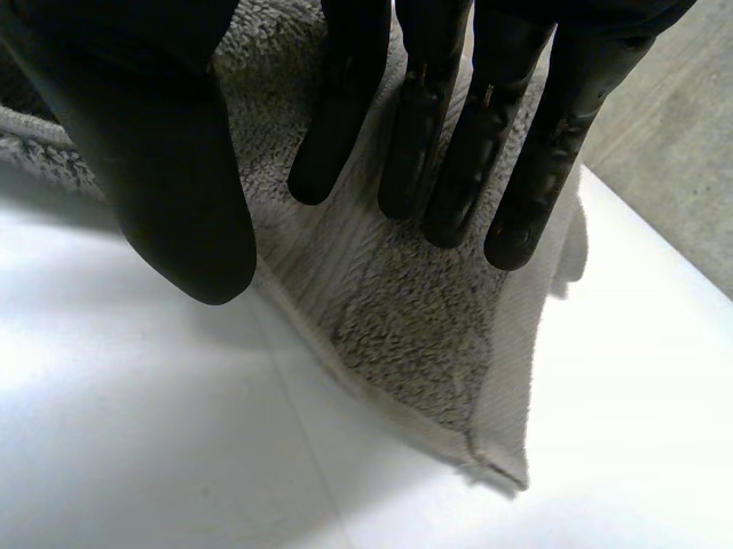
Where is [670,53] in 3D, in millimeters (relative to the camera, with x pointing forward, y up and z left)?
(510, 249, -352)

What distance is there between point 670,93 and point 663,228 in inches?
6.07

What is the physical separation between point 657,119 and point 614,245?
20.7 centimetres

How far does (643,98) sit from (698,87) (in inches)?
2.10

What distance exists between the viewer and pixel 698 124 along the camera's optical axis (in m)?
0.492

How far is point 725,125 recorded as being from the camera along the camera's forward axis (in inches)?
18.70

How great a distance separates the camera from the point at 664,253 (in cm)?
47.4

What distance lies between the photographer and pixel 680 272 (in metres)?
0.458

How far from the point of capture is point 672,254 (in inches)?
18.96

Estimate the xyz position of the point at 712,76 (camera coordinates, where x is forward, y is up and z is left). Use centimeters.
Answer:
(48.3, 21.1, -37.8)

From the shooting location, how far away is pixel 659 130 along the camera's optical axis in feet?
1.708

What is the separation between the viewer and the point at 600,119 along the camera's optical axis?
1.865ft

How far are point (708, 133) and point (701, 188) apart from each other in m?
0.059

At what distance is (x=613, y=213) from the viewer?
0.484 meters

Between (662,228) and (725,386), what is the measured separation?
0.727 ft

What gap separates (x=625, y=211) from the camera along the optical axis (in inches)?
19.91

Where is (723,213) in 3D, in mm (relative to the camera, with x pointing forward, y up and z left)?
(477, 61, -385)
